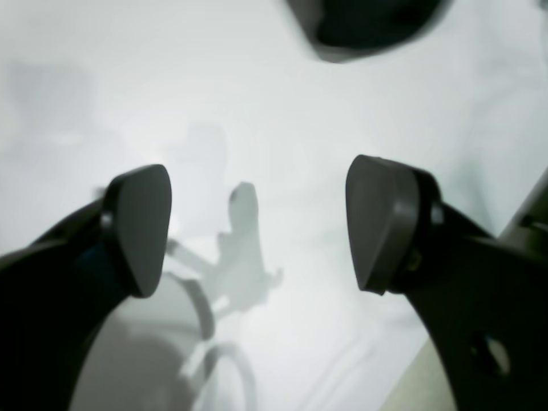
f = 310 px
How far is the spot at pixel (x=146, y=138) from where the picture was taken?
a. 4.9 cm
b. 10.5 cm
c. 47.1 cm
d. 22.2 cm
d

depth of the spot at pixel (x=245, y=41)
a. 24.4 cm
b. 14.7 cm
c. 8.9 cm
a

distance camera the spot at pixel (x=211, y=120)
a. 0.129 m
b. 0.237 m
b

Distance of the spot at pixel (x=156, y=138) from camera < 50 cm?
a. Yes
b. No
a

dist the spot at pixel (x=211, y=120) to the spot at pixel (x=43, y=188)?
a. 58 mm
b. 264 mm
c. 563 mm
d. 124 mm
d

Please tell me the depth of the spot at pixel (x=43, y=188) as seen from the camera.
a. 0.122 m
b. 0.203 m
b

